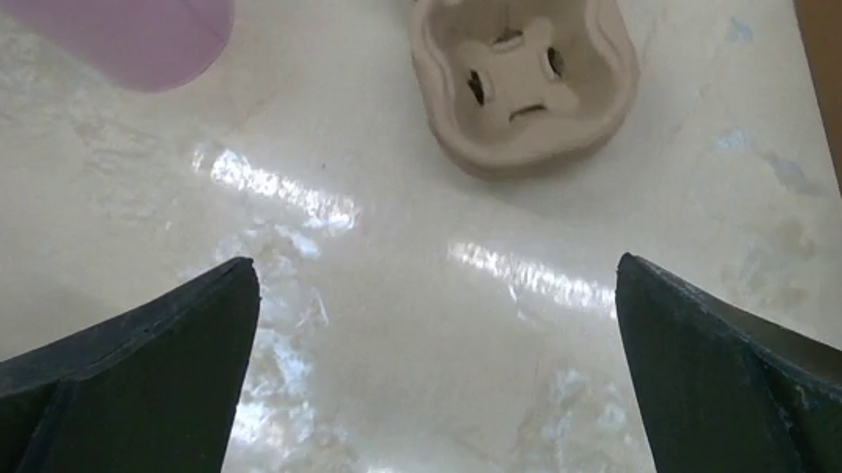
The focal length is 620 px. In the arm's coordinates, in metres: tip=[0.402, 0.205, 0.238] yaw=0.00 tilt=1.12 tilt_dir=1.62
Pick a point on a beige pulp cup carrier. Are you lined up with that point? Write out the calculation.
Beige pulp cup carrier: at (525, 57)
Spot straight below the gripper: (475, 317)
Error right in the picture ≈ 0.032 m
Error up in the picture ≈ 0.139 m
Picture right, in the arm's axes = (cos(yaw), sin(yaw)) = (cos(0.00), sin(0.00)) = (1.000, 0.000)
Picture up, in the arm's axes = (-sin(yaw), cos(yaw)) = (0.000, 1.000)
Move = error right * picture right + error up * picture up = 0.032 * (1.000, 0.000) + 0.139 * (0.000, 1.000) = (0.032, 0.139) m
Goal = tip + move = (0.402, 0.205) + (0.032, 0.139) = (0.434, 0.344) m
Distance to move = sqrt(0.032^2 + 0.139^2) = 0.143 m
Lined up (within 0.02 m)? 0.143 >= 0.02, so no
